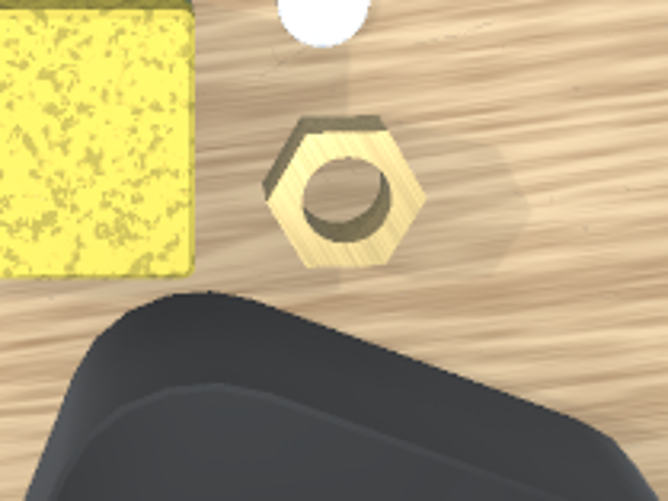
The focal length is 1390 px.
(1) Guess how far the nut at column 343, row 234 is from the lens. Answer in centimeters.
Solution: 39.9 cm
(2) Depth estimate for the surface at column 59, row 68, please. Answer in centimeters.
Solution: 35.9 cm
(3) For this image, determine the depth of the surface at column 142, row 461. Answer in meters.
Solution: 0.424 m
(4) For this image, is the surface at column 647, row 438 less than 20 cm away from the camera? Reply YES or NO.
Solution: NO
